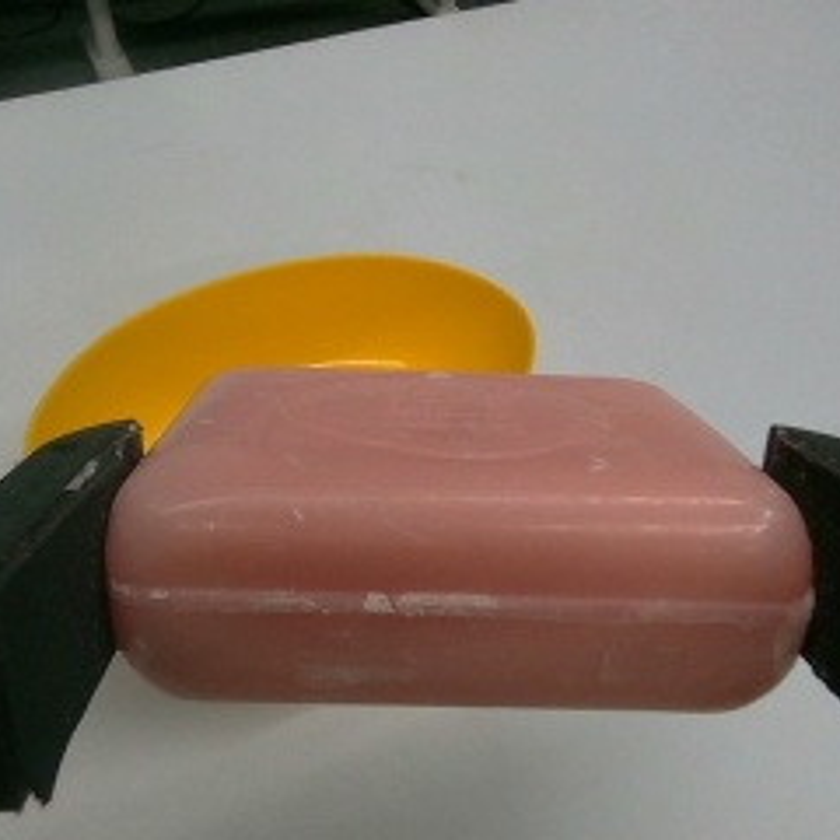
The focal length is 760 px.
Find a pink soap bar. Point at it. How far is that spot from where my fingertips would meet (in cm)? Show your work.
Where the fingertips would meet: at (439, 471), depth ~ 11.4 cm
Pink soap bar: at (404, 537), depth ~ 7.5 cm
Forward = object depth - fingertip depth = 7.5 - 11.4 = -3.9 cm
Right of the fingertips ~ -0.7 cm
Down from the fingertips ~ 0.4 cm
Distance = sqrt(forward**2 + right**2 + down**2) = sqrt((-3.9)**2 + (-0.7)**2 + 0.4**2) = 4.0 cm
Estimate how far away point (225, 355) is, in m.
0.21
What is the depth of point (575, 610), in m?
0.08
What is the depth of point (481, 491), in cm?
7.8
